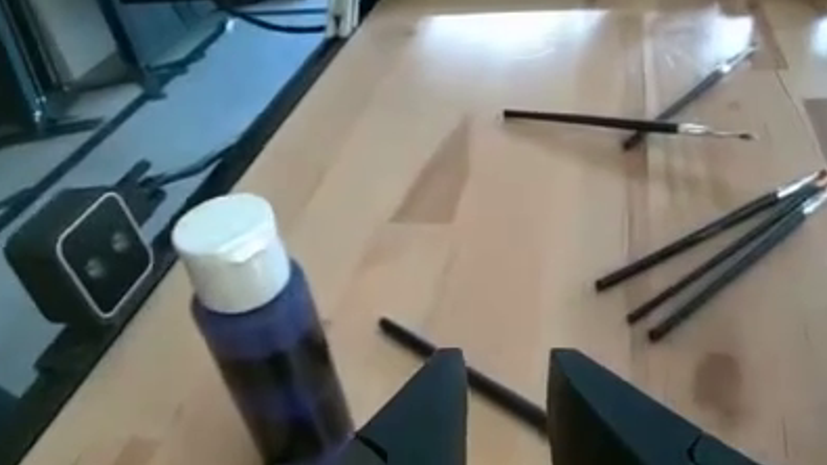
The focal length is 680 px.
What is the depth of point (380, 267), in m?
0.317
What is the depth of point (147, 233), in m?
0.319
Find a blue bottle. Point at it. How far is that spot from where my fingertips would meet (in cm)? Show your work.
Where the fingertips would meet: at (516, 371), depth ≈ 10.9 cm
Blue bottle: at (254, 308), depth ≈ 18.5 cm
Ahead = object depth − fingertip depth = 18.5 − 10.9 = 7.6 cm
Right of the fingertips ≈ -6.4 cm
Down from the fingertips ≈ -0.4 cm
Total distance = √(ahead² + right² + down²) = √(7.6² + (-6.4)² + (-0.4)²) = 9.9 cm
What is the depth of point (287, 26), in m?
0.597
